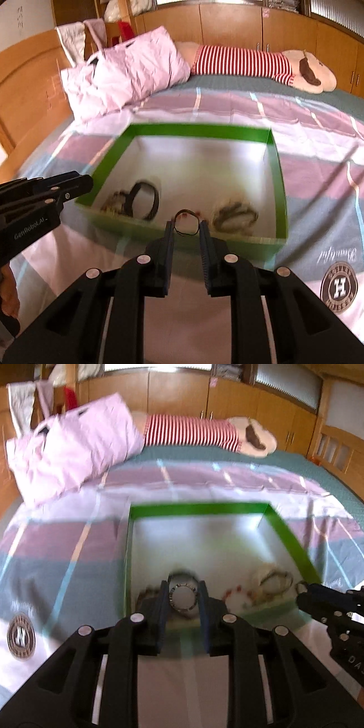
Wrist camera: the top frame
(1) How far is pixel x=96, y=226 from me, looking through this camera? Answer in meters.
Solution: 0.257 meters
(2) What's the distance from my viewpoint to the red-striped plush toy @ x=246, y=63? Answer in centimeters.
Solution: 68.7 centimeters
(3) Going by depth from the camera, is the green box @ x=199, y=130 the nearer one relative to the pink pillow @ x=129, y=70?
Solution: yep
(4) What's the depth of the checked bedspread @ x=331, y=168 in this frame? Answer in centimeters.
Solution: 27.4 centimeters
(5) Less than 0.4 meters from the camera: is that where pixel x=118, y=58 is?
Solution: nope
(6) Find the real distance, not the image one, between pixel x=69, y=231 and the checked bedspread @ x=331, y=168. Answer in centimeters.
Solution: 55.3 centimeters
